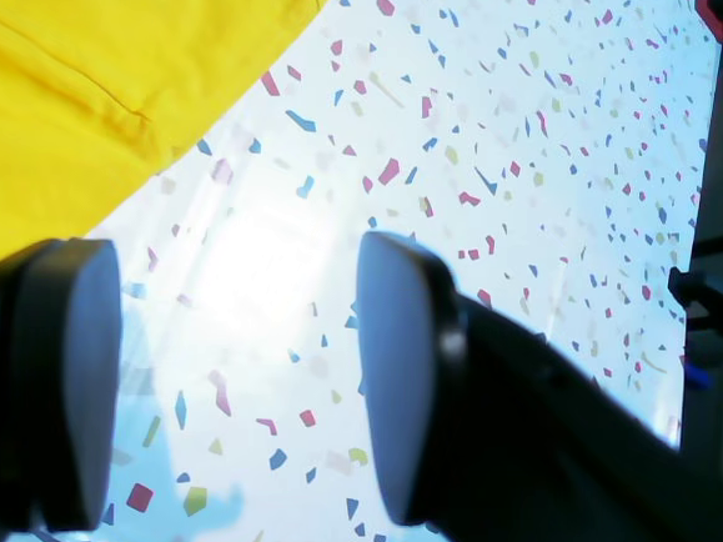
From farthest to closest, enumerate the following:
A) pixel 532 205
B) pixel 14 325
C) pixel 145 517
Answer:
pixel 532 205 → pixel 145 517 → pixel 14 325

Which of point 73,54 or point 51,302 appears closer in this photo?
point 51,302

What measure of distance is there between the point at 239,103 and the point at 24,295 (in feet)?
0.87

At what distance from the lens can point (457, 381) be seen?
0.290ft

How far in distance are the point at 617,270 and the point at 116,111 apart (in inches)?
16.11

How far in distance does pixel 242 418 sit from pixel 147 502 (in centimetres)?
5.7

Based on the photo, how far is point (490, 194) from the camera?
460mm

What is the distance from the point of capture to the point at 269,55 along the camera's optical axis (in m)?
0.35

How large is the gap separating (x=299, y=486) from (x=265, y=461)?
2.3cm

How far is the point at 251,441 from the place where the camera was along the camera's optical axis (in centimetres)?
29.8

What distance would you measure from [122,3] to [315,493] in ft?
0.78

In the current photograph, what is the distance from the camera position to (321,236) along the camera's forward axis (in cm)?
35.1

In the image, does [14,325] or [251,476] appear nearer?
[14,325]

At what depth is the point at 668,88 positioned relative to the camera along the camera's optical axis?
68.6 cm

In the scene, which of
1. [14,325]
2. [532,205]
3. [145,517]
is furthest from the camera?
[532,205]

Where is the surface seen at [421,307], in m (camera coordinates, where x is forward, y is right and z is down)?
(0.093, 0.007, 0.005)

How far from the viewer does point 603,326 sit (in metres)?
0.53

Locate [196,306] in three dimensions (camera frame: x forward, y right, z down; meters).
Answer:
(0.291, -0.072, 0.016)

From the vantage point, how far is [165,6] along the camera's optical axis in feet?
1.01

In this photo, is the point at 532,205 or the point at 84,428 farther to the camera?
the point at 532,205

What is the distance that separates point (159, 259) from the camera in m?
0.28

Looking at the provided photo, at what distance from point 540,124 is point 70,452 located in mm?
484

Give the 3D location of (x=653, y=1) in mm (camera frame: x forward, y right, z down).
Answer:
(685, 255, -241)
